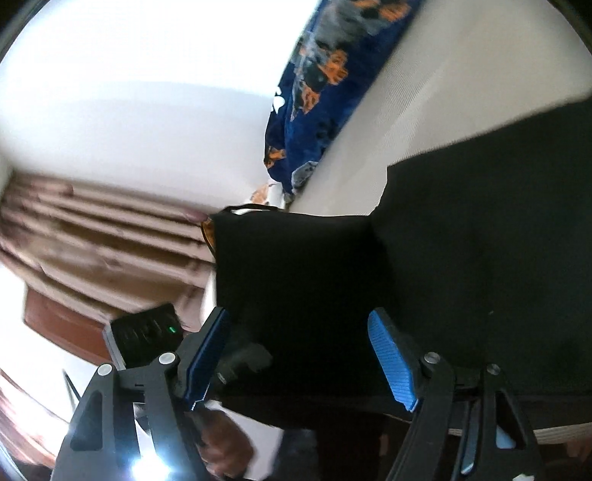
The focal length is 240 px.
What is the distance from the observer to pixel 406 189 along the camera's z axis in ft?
0.656

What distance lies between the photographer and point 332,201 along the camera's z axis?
436 mm

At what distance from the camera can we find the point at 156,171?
0.934m

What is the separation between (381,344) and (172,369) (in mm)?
84

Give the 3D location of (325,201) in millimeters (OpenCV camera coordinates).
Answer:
(60, -80, 471)

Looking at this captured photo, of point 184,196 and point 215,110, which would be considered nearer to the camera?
point 215,110

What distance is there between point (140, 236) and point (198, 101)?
2.399 ft

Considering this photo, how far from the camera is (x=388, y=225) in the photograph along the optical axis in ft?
0.724

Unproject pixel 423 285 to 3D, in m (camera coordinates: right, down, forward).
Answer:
(0.100, 0.035, 0.163)

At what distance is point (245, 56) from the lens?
1.566ft

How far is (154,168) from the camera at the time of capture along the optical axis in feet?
2.995

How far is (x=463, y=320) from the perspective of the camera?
11.8 cm

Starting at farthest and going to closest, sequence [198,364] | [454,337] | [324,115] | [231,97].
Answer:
1. [231,97]
2. [324,115]
3. [454,337]
4. [198,364]

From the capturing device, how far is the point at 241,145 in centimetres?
78.9

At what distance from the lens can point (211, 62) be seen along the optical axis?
49.0 centimetres

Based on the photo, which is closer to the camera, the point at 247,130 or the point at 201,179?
the point at 247,130

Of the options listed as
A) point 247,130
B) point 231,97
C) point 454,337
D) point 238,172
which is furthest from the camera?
point 238,172

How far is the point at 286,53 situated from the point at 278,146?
0.285m

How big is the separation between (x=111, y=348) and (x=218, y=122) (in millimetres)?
763

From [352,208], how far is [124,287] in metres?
1.167

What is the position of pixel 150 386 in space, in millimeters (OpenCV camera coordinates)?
(-47, 46, 53)

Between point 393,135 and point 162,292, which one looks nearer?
point 393,135

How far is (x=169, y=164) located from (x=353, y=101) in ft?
2.721
